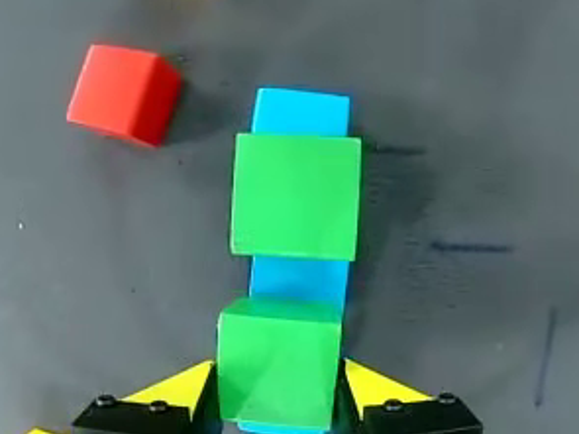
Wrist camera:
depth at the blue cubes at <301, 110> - 5 in
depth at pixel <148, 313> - 6 in
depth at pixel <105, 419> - 3 in
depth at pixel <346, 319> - 6 in
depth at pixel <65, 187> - 6 in
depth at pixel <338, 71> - 6 in
